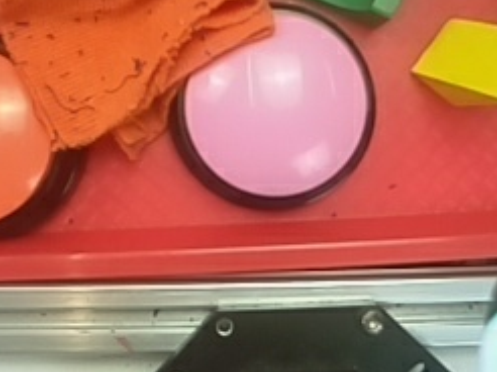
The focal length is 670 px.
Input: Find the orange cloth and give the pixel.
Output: (122,3)
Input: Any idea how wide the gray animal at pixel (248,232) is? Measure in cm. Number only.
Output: not in frame
